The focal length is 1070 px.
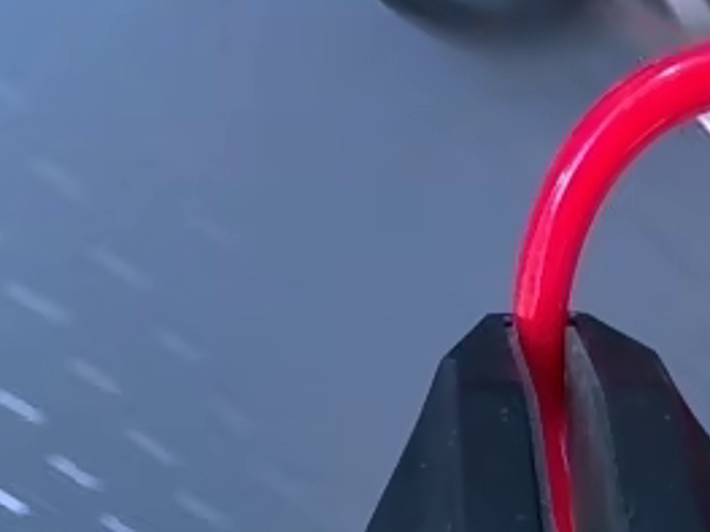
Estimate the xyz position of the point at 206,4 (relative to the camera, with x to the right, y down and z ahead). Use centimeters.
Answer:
(-2.8, -5.0, 21.4)

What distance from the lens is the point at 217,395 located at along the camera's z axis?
249mm

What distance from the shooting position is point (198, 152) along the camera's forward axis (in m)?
0.226

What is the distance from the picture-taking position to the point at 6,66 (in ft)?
0.736

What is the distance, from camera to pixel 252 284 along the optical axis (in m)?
0.237

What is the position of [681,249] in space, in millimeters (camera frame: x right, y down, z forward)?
(70, -4, 221)

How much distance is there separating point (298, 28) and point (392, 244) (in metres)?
0.048

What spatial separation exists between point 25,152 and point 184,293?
43 mm

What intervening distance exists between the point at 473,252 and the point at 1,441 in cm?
12.1

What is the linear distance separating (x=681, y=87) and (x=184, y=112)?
127 mm

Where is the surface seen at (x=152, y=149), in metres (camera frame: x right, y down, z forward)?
(-0.040, -0.024, 0.227)

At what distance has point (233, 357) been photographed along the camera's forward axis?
0.802 ft

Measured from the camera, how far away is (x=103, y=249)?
23.8 cm

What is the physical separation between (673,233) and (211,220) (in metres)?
0.098

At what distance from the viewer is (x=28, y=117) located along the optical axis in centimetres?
22.8

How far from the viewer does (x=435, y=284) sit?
0.232m

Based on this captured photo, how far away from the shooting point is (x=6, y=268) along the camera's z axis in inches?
9.54
